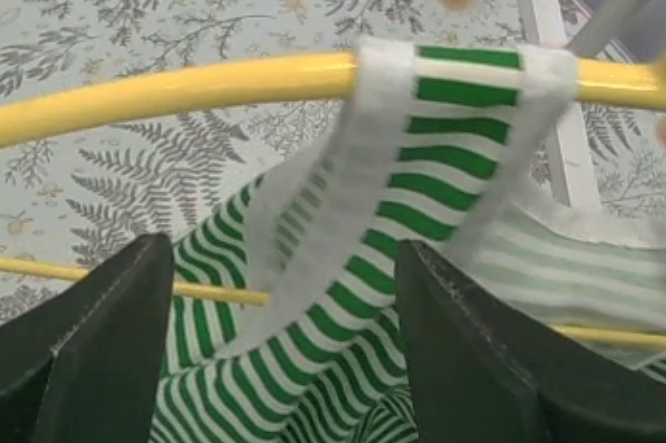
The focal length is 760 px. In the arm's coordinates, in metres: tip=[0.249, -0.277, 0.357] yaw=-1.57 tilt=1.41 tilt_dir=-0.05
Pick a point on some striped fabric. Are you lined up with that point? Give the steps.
Striped fabric: pixel (296, 384)
Where the gripper would land if it went straight down: (176, 388)
Offset right in the image ≈ 0.028 m
Offset up in the image ≈ -0.007 m
Image right, in the arm's axes = (cos(yaw), sin(yaw)) = (cos(-1.57), sin(-1.57)) = (0.001, -1.000)
Image up, in the arm's axes = (-sin(yaw), cos(yaw)) = (1.000, 0.001)
Move = offset right · image right + offset up · image up = 0.028 · (0.001, -1.000) + (-0.007) · (1.000, 0.001) = (-0.007, -0.028) m
Goal = tip + move = (0.249, -0.277) + (-0.007, -0.028) = (0.242, -0.305) m
Length of the move = √((-0.007)² + (-0.028)²) = 0.029 m
Lined up (within 0.02 m)? 0.029 ≥ 0.02, so no
